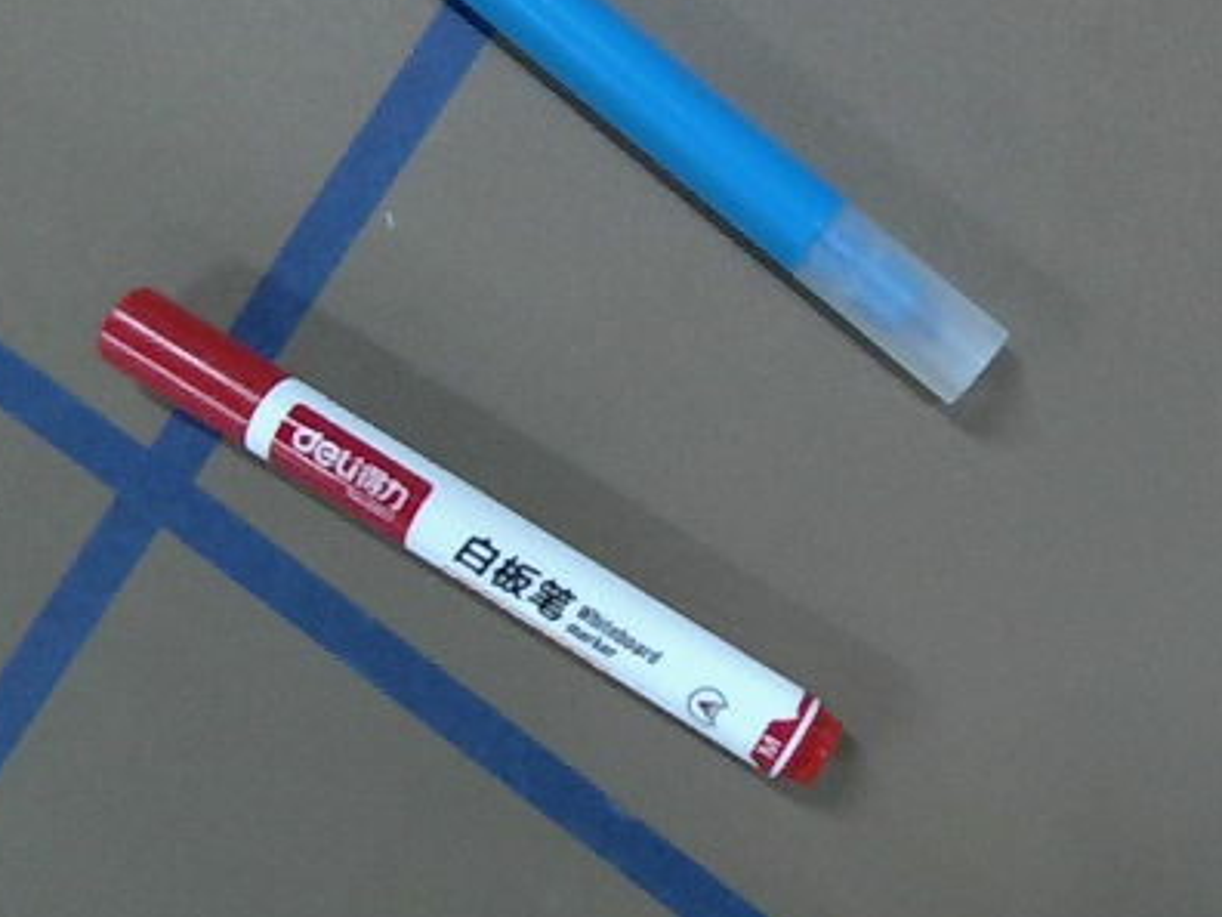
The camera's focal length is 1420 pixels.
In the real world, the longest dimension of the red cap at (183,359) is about 3.0 centimeters.
